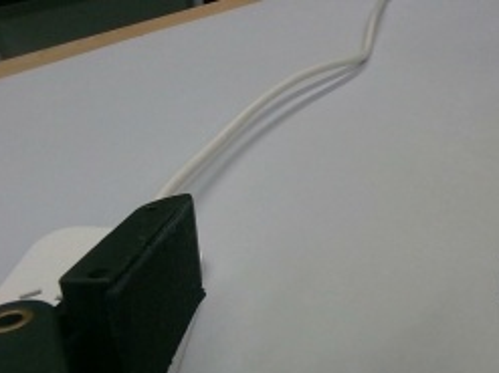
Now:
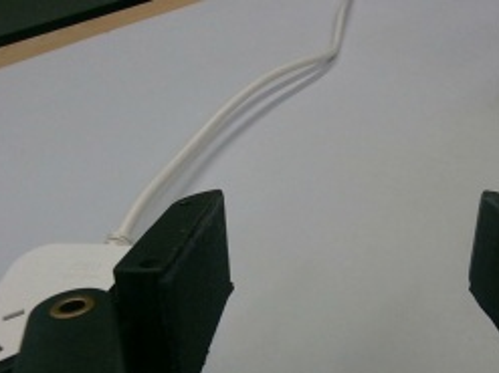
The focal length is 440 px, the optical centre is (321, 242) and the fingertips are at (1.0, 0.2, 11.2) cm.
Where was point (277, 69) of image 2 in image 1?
[307, 69]
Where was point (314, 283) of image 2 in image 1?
[331, 285]
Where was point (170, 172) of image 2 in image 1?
[192, 168]
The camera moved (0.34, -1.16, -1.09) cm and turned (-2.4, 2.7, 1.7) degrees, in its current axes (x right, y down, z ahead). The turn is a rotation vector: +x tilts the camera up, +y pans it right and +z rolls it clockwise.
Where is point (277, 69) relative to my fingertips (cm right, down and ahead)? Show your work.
Match in image 1: (307, 69)
Lens distortion: small
With the camera's turn undone = (307, 69) rotated by (2.4, -2.7, -1.7) degrees = (280, 48)
Parallax in y = 48 - 69 = -21 px
Pixels from centre = 48 - 242 = -194 px
Depth = (focal length * move down - pixels from centre * move ahead) / parallax = (440 * (-1.16) - (-194) * (-1.09)) / (-21) = (-510.4 - 211.46) / (-21) = -721.86 / (-21) = 34.4 cm
Right of the camera = (x - centre x) * depth / focal length = (277 - 321) * 34.4 / 440 = -3.4 cm
Down from the camera = (y - centre y) * depth / focal length = (69 - 242) * 34.4 / 440 = -13.5 cm
From the fingertips = (right, down, depth) - fingertips = (-3.4, -13.5, 34.4) - (1.0, 0.2, 11.2) = (-4.4, -13.7, 23.2) cm
Between the fingers? no
